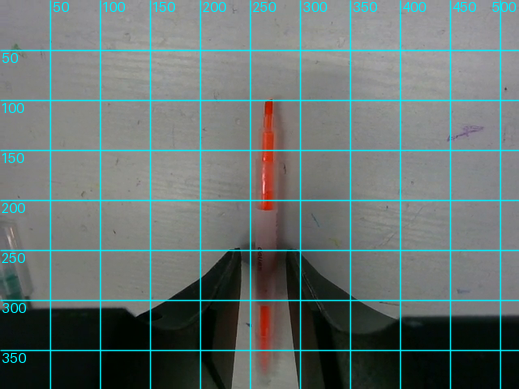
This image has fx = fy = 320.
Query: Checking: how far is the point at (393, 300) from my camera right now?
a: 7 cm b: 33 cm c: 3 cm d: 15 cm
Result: d
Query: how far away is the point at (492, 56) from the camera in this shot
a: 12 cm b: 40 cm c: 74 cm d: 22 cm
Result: a
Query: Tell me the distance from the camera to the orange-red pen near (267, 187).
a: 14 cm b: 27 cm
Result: a
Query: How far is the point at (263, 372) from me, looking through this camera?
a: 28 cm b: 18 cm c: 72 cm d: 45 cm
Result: b
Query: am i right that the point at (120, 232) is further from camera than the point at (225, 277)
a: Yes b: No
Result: a
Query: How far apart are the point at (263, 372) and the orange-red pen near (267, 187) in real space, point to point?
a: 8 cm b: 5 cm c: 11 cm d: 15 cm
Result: c
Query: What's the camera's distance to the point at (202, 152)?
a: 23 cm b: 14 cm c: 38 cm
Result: b
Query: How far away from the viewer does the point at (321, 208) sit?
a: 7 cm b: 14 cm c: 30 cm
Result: b
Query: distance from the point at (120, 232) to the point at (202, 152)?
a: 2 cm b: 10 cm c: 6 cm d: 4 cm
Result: c
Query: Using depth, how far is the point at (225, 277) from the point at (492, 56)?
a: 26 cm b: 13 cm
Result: b
